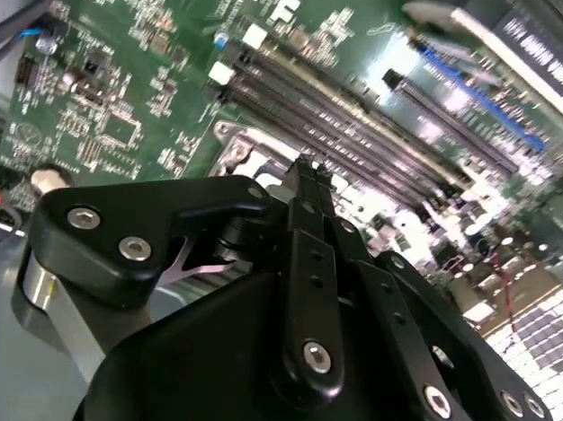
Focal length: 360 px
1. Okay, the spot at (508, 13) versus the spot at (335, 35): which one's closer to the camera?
The spot at (508, 13)
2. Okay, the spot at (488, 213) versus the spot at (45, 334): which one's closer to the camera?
The spot at (45, 334)
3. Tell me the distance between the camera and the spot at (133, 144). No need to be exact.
Approximately 19 centimeters
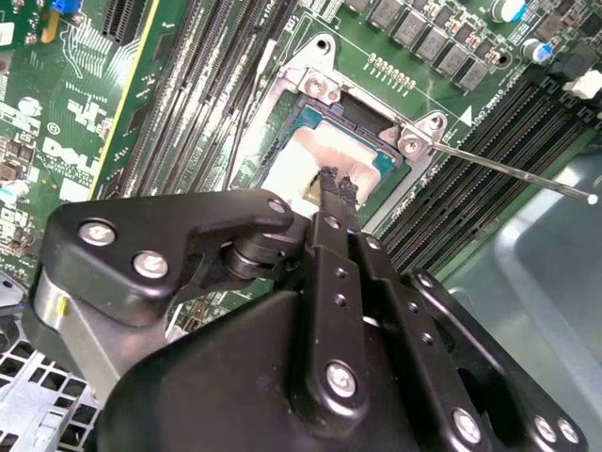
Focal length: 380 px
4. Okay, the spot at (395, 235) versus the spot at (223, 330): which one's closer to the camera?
The spot at (223, 330)
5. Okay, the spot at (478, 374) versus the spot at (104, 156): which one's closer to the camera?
The spot at (478, 374)
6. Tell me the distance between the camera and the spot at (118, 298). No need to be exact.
Approximately 6 centimeters
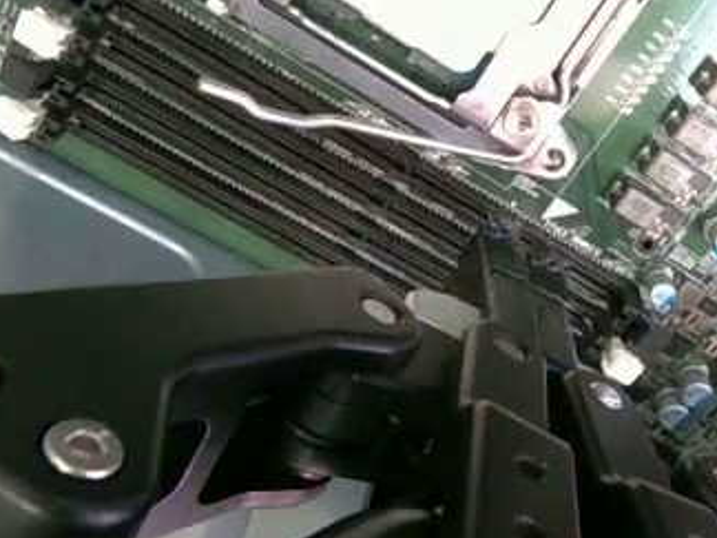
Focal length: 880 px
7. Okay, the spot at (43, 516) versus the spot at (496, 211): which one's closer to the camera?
The spot at (43, 516)
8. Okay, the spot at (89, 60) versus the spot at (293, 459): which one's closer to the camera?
The spot at (293, 459)
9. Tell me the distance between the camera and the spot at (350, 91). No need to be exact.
Approximately 20 centimeters
